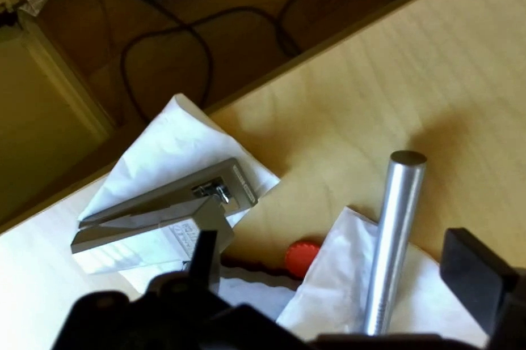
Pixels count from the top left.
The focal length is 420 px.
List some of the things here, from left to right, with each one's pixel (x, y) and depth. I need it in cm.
- white paper napkin: [181, 141]; 27.5 cm
- gray stapler: [201, 200]; 25.3 cm
- red bottle cap: [299, 256]; 30.9 cm
- white paper napkin: [331, 298]; 31.2 cm
- silver metal rod: [406, 169]; 24.4 cm

